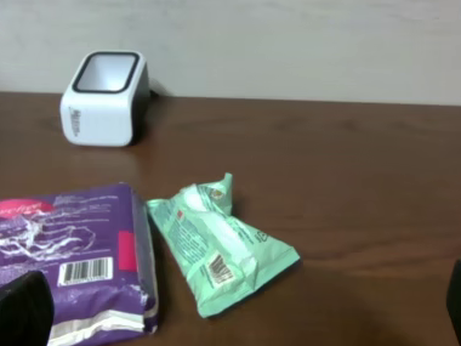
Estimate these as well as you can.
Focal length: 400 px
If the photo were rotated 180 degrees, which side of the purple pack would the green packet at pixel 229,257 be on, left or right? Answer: left
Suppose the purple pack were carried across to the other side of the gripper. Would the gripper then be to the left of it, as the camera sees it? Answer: yes
